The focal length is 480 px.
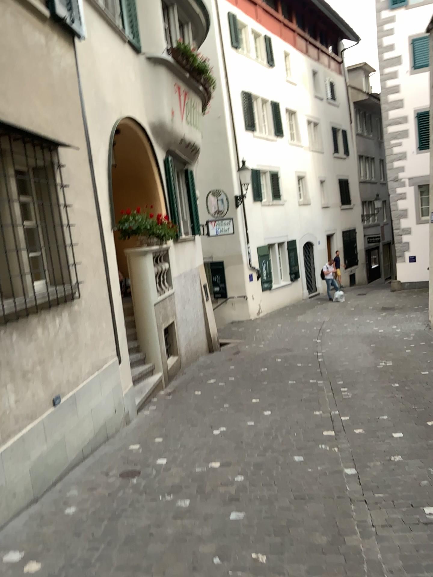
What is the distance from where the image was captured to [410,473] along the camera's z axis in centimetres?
372

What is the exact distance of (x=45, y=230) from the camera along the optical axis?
427 centimetres

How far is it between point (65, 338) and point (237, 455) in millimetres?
1901

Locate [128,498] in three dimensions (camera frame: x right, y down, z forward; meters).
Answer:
(-0.67, 1.61, 3.67)

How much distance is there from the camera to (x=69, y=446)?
436 centimetres

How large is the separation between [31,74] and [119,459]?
142 inches

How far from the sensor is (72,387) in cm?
448

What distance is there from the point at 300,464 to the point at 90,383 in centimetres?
220

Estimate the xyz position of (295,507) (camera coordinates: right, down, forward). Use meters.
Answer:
(0.54, 1.52, 3.34)

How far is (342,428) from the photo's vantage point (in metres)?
4.87

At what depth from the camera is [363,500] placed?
11.0 feet

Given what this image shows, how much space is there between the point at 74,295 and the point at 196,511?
2348mm

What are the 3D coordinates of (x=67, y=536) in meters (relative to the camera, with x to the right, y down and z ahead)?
(-0.97, 1.62, 3.14)

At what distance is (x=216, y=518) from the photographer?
325 centimetres

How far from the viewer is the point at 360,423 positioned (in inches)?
195

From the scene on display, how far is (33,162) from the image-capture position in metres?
4.21
